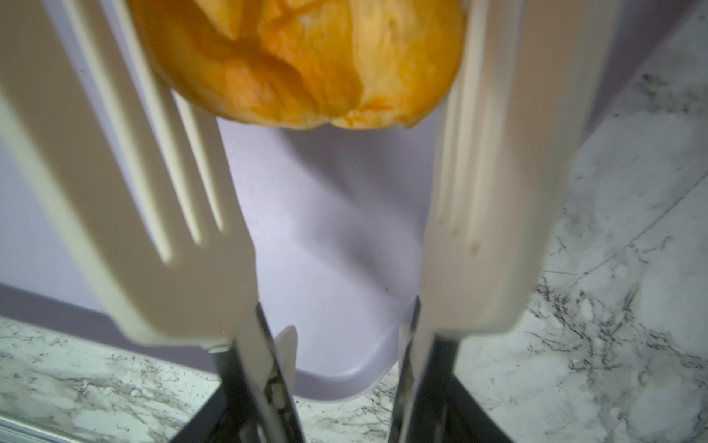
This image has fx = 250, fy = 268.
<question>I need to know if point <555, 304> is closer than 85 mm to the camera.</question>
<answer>No</answer>
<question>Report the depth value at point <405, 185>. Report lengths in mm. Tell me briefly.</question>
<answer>It's about 110 mm away.</answer>
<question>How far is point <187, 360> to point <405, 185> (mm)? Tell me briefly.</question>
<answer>Straight line: 155 mm.</answer>
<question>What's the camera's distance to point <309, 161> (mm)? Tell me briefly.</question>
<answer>Looks like 104 mm.</answer>
